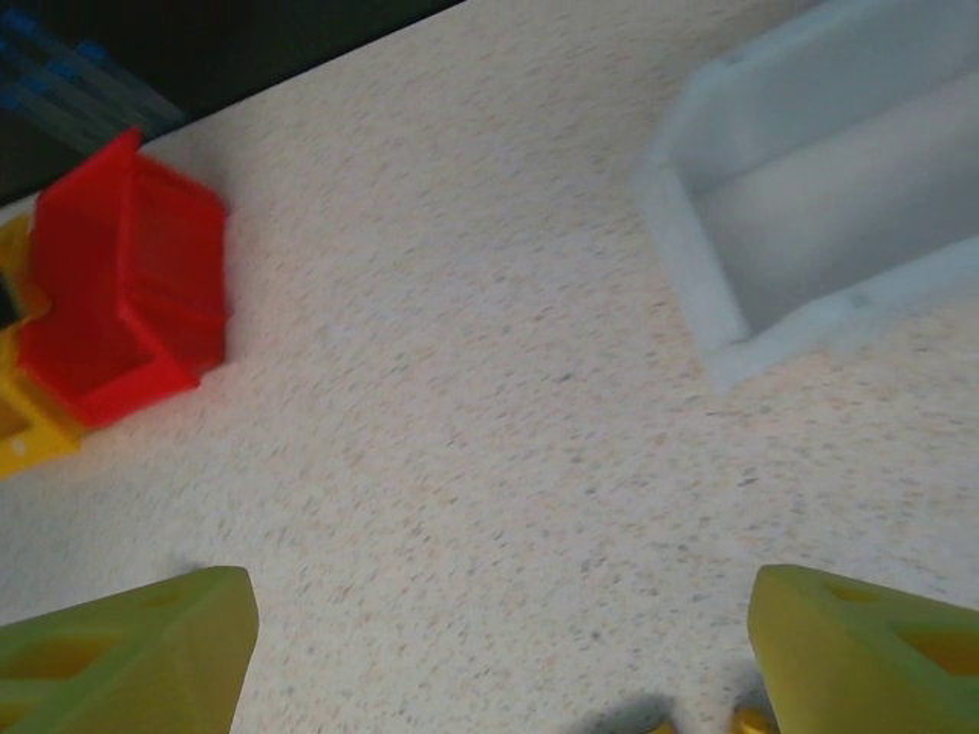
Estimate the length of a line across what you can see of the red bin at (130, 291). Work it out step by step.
Real span ~ 20.1 cm
Edges: (124, 132), (124, 415)
Apparent span = 415 - 132 = 283 px
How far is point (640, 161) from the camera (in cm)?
33.2
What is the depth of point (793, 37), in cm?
23.0
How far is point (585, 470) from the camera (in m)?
0.30
